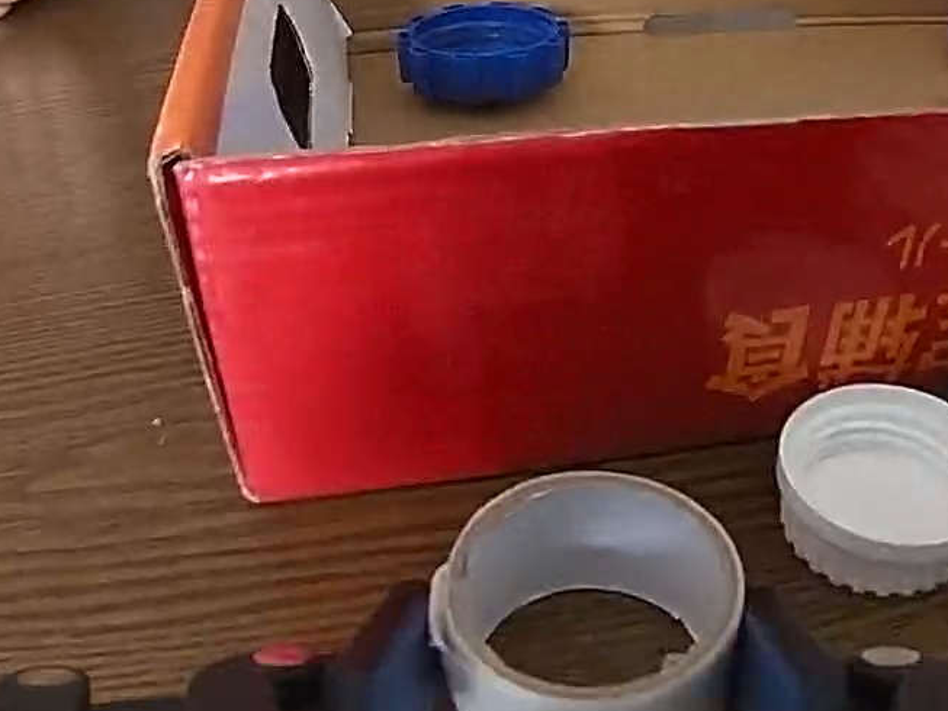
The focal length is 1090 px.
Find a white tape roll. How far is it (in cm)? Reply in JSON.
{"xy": [635, 537], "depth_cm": 16.3}
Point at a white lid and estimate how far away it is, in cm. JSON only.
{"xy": [892, 472], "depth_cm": 18.2}
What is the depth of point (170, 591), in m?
0.175
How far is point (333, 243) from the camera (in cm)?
15.8
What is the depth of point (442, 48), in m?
0.330
